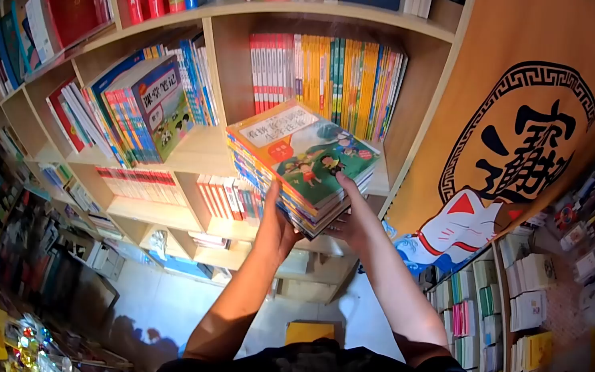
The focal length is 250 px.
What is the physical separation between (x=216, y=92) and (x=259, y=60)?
0.643 feet

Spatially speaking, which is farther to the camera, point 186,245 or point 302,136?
point 186,245

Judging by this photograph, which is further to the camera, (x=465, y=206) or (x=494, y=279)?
(x=494, y=279)

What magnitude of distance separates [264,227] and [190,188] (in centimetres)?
47.5

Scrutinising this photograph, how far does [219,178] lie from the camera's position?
2.609ft

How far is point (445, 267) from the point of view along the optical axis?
1280 millimetres

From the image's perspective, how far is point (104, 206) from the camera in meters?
0.968

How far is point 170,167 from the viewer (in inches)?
25.29

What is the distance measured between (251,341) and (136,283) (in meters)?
1.110

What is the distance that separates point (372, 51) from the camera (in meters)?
0.500

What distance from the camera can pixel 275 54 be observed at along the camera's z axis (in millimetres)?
541

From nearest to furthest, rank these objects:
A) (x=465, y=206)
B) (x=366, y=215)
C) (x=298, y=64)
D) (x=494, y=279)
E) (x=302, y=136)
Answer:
(x=366, y=215)
(x=302, y=136)
(x=298, y=64)
(x=465, y=206)
(x=494, y=279)

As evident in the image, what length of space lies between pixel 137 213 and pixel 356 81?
1.044m

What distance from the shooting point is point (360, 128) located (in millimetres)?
684

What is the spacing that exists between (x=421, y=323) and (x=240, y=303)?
0.308m

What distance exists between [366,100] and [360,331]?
1.448 metres

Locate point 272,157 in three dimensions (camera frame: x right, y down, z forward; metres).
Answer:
(-0.043, -0.050, 0.434)

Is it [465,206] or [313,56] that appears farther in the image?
[465,206]

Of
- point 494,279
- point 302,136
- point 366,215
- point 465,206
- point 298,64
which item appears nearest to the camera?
point 366,215

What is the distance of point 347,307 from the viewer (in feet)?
5.052

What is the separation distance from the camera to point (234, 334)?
356mm

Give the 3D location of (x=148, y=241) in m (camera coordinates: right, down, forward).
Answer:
(-0.902, 0.313, 1.268)

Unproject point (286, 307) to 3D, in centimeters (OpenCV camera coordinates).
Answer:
(-7.6, 80.7, 150.2)
